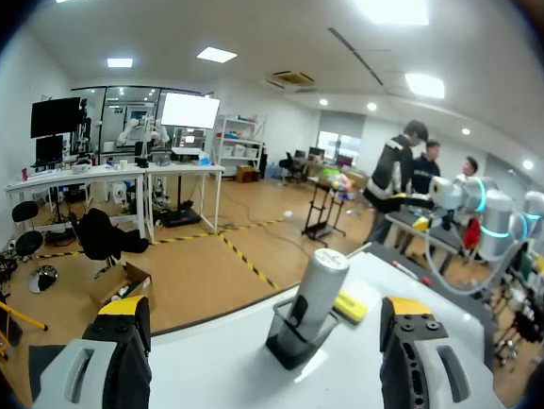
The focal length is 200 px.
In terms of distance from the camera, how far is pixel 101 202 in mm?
2275

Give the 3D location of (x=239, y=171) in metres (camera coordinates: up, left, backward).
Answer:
(0.768, 0.761, -4.553)

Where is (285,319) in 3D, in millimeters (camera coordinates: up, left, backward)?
(-150, -18, -230)

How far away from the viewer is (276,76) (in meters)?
3.702

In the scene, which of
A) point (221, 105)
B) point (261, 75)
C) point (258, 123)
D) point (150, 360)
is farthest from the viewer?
point (258, 123)

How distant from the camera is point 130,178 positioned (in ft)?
4.456

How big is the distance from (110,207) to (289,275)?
8.643 feet

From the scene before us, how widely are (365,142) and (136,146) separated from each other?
4865mm

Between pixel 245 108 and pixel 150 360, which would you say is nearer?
pixel 150 360

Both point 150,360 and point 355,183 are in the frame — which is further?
point 355,183

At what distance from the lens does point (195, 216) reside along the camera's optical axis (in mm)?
2335

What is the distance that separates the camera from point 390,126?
13.003 feet

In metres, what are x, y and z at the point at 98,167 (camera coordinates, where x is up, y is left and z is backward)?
(0.352, 1.534, -1.255)

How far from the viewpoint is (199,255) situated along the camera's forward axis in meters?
1.726

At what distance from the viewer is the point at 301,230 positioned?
8.732 feet

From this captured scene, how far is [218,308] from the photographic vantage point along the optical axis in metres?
1.195

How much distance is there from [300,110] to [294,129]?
0.600 metres

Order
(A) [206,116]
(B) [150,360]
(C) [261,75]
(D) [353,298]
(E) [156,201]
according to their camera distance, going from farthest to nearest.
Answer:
(C) [261,75] → (E) [156,201] → (A) [206,116] → (D) [353,298] → (B) [150,360]

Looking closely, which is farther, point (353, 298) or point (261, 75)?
point (261, 75)

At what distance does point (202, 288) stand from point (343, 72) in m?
3.714

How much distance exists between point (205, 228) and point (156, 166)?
0.941 m

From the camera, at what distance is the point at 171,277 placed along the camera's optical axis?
1357mm

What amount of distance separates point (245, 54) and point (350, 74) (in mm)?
1827
